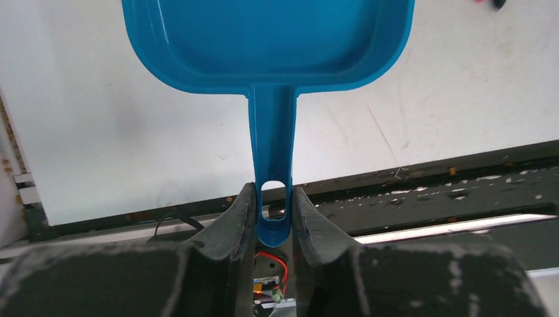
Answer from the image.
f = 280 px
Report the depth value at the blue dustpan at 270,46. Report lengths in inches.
5.1 in
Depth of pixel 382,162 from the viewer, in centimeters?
31.9 cm
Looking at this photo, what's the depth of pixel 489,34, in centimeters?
28.8 cm
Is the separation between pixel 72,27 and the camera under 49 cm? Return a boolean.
True
